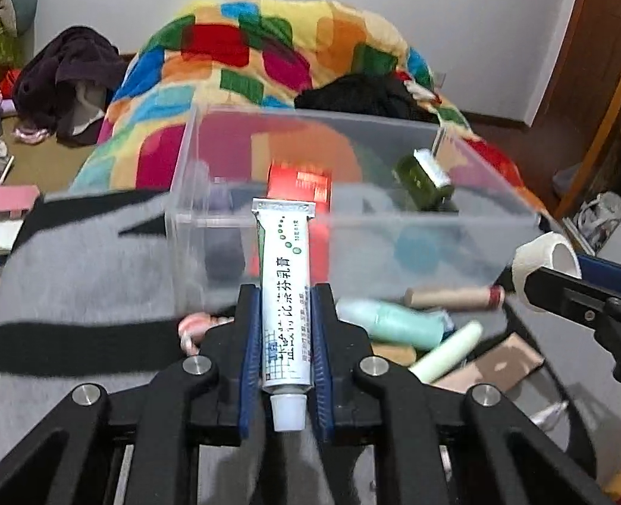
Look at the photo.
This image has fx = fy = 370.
Depth of the point at [160, 294] from the viewer?
A. 8.8 inches
B. 15.3 inches
C. 45.8 inches
D. 26.4 inches
A
Find the depth of the point at [259, 442].
A. 6.6 inches
B. 2.7 inches
C. 4.2 inches
A
How far does the point at [270, 341] lie from the point of view of this shot?
A. 2.9 inches
B. 4.5 inches
B
